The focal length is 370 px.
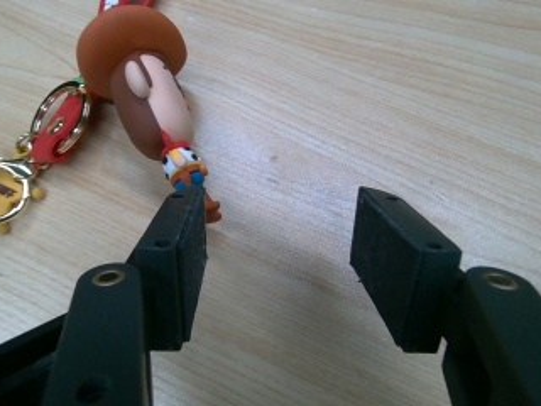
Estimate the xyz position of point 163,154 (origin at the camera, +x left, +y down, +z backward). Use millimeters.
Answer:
(34, -15, -114)

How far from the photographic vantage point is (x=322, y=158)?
13.9 centimetres

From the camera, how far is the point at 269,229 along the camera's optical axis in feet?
0.419

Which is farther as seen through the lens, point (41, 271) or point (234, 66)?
point (234, 66)

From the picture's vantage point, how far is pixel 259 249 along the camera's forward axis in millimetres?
125

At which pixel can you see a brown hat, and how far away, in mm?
(134, 36), 118 mm

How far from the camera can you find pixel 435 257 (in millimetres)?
69

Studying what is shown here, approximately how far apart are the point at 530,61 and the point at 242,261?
0.147 metres

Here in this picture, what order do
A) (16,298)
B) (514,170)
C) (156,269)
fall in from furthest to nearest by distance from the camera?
(514,170), (16,298), (156,269)

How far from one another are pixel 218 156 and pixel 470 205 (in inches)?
3.64

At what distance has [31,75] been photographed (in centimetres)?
14.7

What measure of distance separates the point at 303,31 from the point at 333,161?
0.064m

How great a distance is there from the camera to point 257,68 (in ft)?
0.501

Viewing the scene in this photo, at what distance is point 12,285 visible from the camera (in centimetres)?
11.7

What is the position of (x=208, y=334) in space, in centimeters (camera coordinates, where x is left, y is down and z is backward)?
(1.9, 4.1, -11.4)

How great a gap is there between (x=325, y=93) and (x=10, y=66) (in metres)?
0.133

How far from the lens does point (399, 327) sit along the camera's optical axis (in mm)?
76

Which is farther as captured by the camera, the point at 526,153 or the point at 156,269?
the point at 526,153
